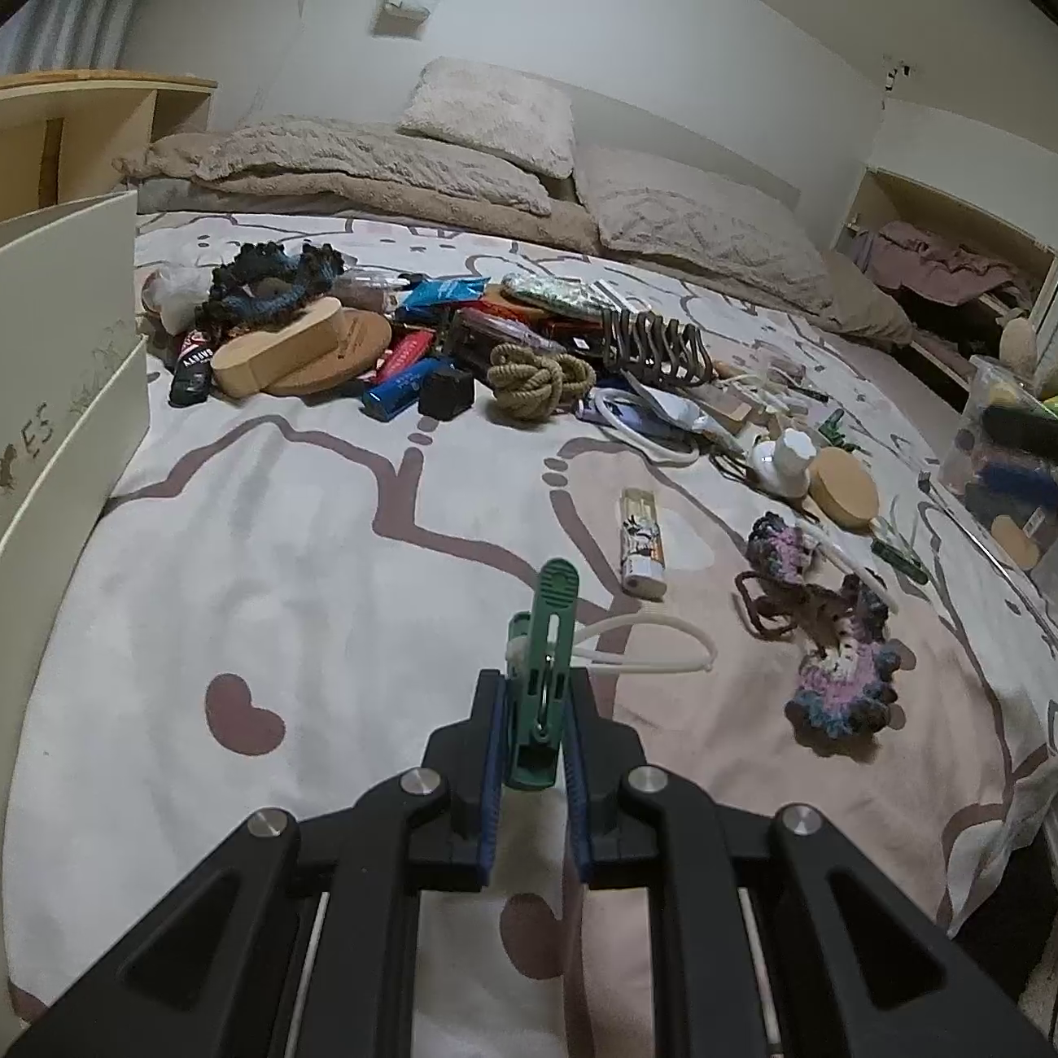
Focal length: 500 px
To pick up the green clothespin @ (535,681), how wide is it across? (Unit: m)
0.014 metres.
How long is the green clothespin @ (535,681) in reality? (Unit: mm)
53 millimetres.
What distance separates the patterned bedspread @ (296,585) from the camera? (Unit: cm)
16.7 centimetres.
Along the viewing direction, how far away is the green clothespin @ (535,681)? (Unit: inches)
4.1 inches.
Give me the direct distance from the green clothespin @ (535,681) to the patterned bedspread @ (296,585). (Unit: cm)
10.6 centimetres.
